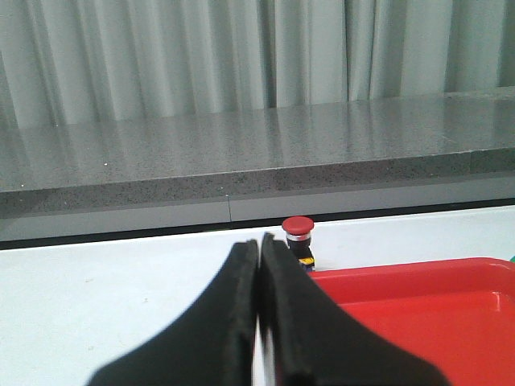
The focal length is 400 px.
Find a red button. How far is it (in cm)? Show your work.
Location: (298, 225)
Edges: (282, 225), (313, 225)
Span in the image = 313 − 282 = 31 px
True span ≈ 3.6 cm
Depth = focal length × true span / span in the image = 400 × 3.6 / 31 = 46.5 cm
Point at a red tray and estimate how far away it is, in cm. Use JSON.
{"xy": [447, 311], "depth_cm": 41.4}
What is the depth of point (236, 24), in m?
1.11
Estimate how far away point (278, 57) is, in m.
1.12
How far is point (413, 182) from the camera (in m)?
0.62
